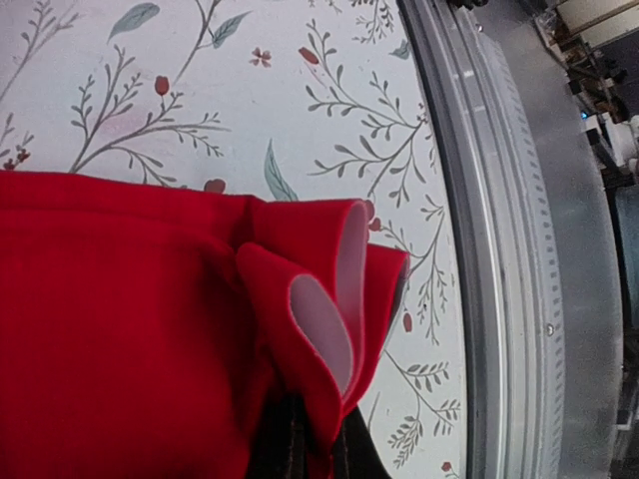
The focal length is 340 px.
- Tell me: which way should the gripper move sideways to line up with the red cloth near 152,333, left or right?
= left
- Does sliding the flower-printed table cover near 285,100 across to the red cloth near 152,333 bring it closer to the camera or take it farther from the camera?
= closer
- In comparison with the red cloth near 152,333, is the flower-printed table cover near 285,100 positioned left or right in the photo?
= right
- Measured from the red cloth near 152,333, is the flower-printed table cover near 285,100 up or down in the camera frame?
= up
